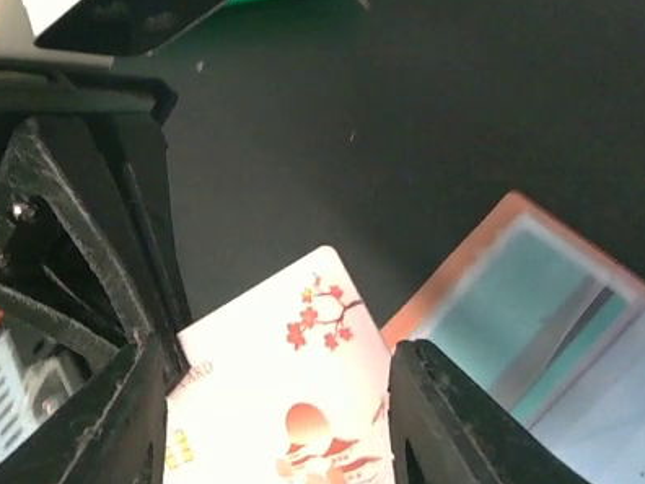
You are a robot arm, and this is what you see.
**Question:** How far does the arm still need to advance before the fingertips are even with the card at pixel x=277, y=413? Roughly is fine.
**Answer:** 4 cm

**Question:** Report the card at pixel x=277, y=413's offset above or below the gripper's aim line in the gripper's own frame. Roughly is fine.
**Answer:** 5 cm down

